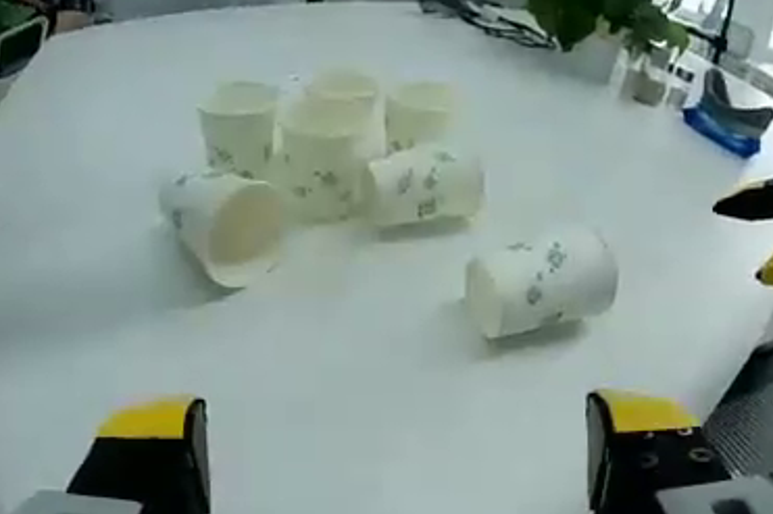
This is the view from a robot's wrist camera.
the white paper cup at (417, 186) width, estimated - 55 millimeters.
